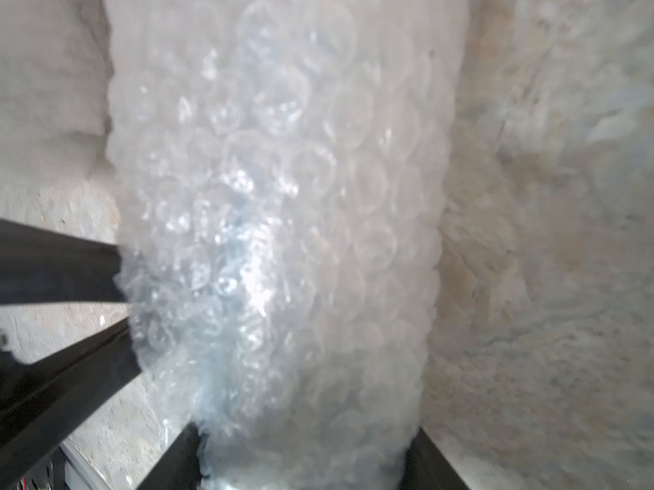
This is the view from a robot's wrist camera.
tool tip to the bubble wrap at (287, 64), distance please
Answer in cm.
9.0 cm in a straight line.
